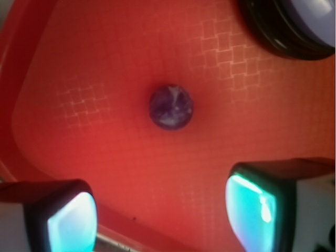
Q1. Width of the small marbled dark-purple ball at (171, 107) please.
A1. In reality, the small marbled dark-purple ball at (171, 107) is 1.0 inches wide.

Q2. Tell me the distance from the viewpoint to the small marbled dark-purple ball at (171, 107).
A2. In camera coordinates, the small marbled dark-purple ball at (171, 107) has a depth of 3.8 inches.

